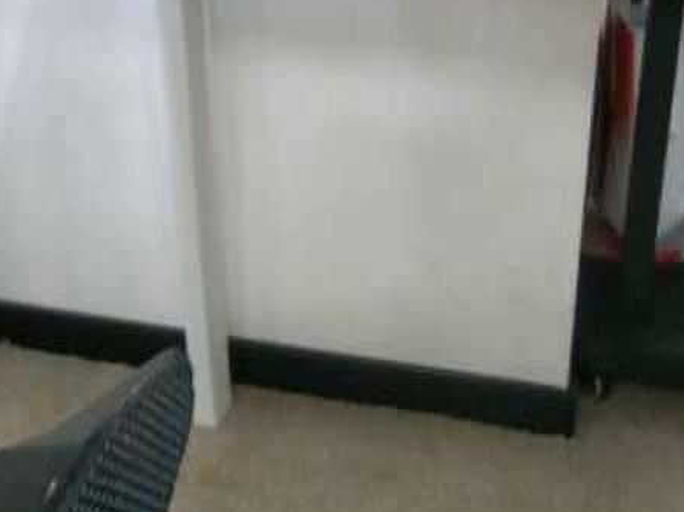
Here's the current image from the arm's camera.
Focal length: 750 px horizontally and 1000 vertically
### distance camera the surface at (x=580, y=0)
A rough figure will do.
About 77 cm from the camera.

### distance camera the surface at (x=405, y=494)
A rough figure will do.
About 81 cm from the camera.

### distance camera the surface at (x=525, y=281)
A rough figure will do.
About 87 cm from the camera.

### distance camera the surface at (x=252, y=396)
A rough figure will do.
About 97 cm from the camera.

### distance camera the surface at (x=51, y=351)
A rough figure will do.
About 106 cm from the camera.

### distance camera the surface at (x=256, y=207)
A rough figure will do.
About 93 cm from the camera.

